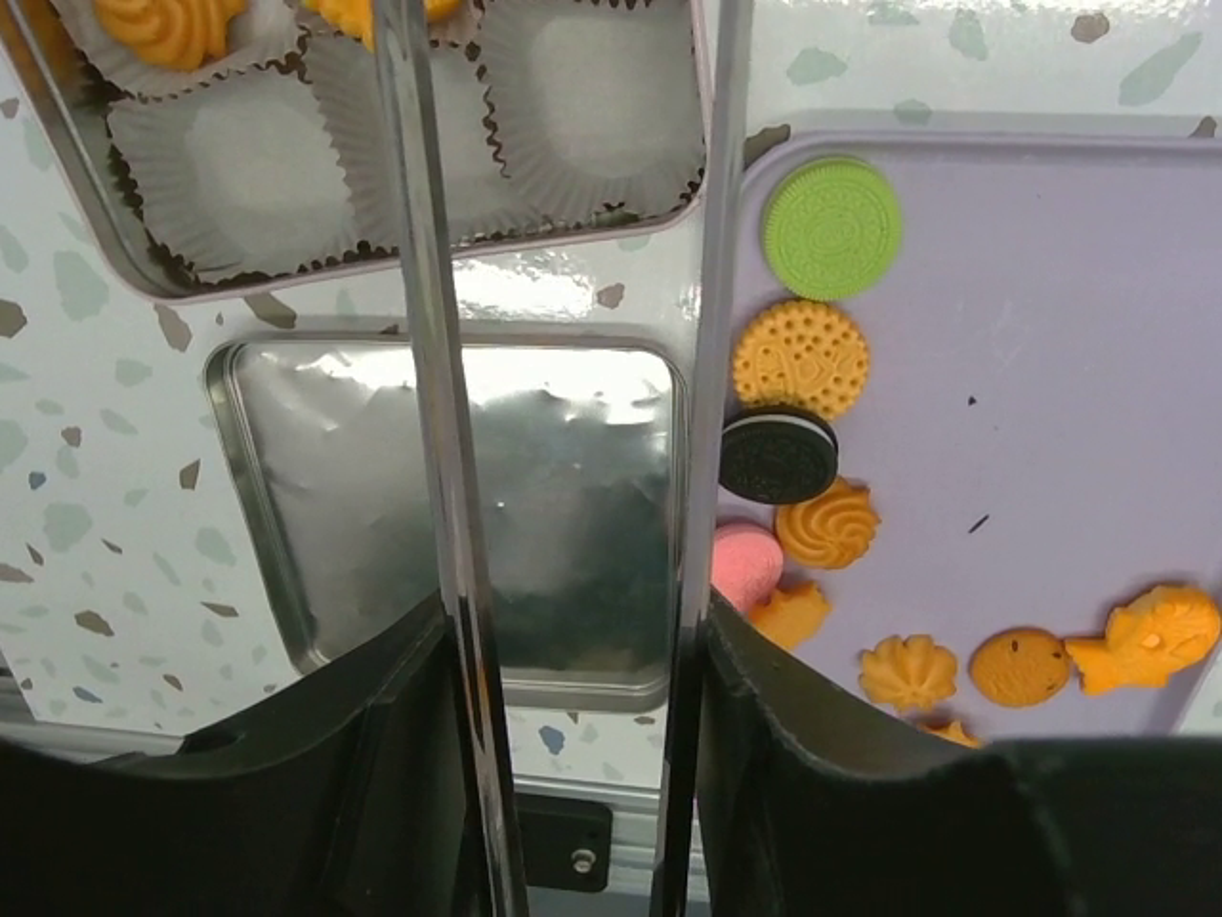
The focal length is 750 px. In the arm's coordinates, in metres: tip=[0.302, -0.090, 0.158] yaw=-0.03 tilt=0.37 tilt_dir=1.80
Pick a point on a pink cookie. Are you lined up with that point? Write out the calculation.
Pink cookie: pixel (749, 558)
Where the gripper would land: (635, 348)
Gap right in the picture: about 0.048 m
Gap up in the picture: about -0.083 m
Picture right, in the arm's axes = (cos(yaw), sin(yaw)) = (cos(-0.03), sin(-0.03)) = (1.000, -0.030)
Picture up, in the arm's axes = (-sin(yaw), cos(yaw)) = (0.030, 1.000)
Move = gap right * picture right + gap up * picture up = 0.048 * (1.000, -0.030) + (-0.083) * (0.030, 1.000) = (0.046, -0.084) m
Goal = tip + move = (0.302, -0.090) + (0.046, -0.084) = (0.348, -0.174) m
Distance to move = sqrt(0.046^2 + (-0.084)^2) = 0.096 m
Lined up (within 0.02 m)? 0.096 >= 0.02, so no
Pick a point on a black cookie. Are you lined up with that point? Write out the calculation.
Black cookie: pixel (778, 449)
Where the gripper would land: (635, 348)
Gap right in the picture: about 0.053 m
Gap up in the picture: about -0.027 m
Picture right, in the arm's axes = (cos(yaw), sin(yaw)) = (cos(-0.03), sin(-0.03)) = (1.000, -0.030)
Picture up, in the arm's axes = (-sin(yaw), cos(yaw)) = (0.030, 1.000)
Move = gap right * picture right + gap up * picture up = 0.053 * (1.000, -0.030) + (-0.027) * (0.030, 1.000) = (0.052, -0.029) m
Goal = tip + move = (0.302, -0.090) + (0.052, -0.029) = (0.354, -0.119) m
Distance to move = sqrt(0.052^2 + (-0.029)^2) = 0.060 m
Lined up (within 0.02 m)? 0.060 >= 0.02, so no
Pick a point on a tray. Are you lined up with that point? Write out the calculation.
Tray: pixel (1033, 430)
Where the gripper would land: (635, 348)
Gap right in the picture: about 0.150 m
Gap up in the picture: about -0.025 m
Picture right, in the arm's axes = (cos(yaw), sin(yaw)) = (cos(-0.03), sin(-0.03)) = (1.000, -0.030)
Picture up, in the arm's axes = (-sin(yaw), cos(yaw)) = (0.030, 1.000)
Move = gap right * picture right + gap up * picture up = 0.150 * (1.000, -0.030) + (-0.025) * (0.030, 1.000) = (0.149, -0.030) m
Goal = tip + move = (0.302, -0.090) + (0.149, -0.030) = (0.451, -0.120) m
Distance to move = sqrt(0.149^2 + (-0.030)^2) = 0.152 m
Lined up (within 0.02 m)? 0.152 >= 0.02, so no
